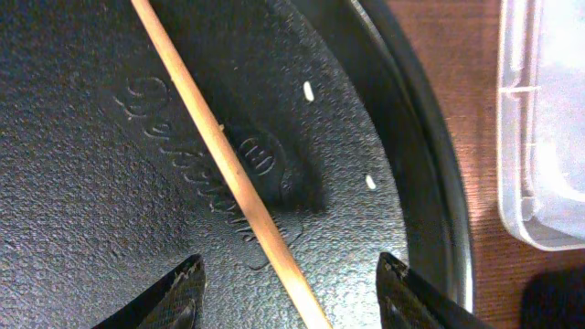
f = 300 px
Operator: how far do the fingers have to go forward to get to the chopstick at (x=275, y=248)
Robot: About 0.7 centimeters.
